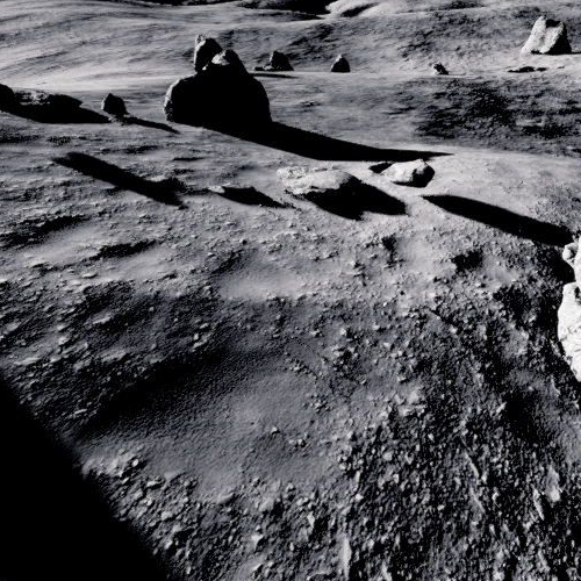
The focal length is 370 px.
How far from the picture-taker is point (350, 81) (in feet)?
75.3

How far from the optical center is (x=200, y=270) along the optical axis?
4.02 metres

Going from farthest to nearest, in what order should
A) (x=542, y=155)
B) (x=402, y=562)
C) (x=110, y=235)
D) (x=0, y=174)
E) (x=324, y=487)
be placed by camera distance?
(x=542, y=155)
(x=0, y=174)
(x=110, y=235)
(x=324, y=487)
(x=402, y=562)

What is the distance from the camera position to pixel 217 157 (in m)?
8.19

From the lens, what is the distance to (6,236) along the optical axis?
414 cm

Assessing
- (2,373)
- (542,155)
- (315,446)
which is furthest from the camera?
(542,155)

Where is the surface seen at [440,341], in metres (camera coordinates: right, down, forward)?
(1.46, 0.48, 3.51)

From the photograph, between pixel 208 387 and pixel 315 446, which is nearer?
pixel 315 446

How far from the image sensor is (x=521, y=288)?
4154mm

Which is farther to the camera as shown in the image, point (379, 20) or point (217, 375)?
point (379, 20)

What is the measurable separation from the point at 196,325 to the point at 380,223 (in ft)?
11.6

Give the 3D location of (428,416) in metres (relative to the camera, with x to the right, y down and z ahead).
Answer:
(1.09, 0.99, 2.89)

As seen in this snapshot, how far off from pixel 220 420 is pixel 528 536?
2.12 meters

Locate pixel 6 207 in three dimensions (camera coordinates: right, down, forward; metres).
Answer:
(-3.45, -1.02, 4.75)

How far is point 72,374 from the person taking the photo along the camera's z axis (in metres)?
2.86

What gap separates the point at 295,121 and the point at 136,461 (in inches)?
547

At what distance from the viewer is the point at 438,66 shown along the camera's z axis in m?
36.3

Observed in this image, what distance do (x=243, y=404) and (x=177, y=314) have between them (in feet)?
3.58

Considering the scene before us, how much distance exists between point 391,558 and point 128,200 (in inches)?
205

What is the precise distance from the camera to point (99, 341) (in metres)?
3.10

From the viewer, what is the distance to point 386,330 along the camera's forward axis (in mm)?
3582

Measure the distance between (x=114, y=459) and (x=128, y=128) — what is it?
900cm

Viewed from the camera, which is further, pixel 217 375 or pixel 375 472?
pixel 217 375
